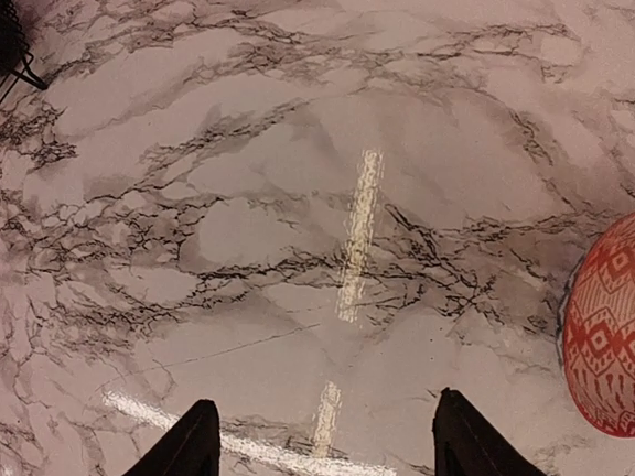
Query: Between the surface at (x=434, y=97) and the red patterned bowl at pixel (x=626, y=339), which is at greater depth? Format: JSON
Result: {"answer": "surface at (x=434, y=97)"}
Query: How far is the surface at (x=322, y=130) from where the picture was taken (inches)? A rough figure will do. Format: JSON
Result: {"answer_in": 9}
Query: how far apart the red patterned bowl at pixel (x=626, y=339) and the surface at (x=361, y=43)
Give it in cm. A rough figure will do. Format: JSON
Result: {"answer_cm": 23}
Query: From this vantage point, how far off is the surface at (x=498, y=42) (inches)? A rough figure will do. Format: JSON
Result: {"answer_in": 9}
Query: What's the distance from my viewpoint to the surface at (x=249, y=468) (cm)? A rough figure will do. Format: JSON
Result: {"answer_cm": 22}
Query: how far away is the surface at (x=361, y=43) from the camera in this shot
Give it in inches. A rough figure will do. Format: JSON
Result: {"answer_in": 9}
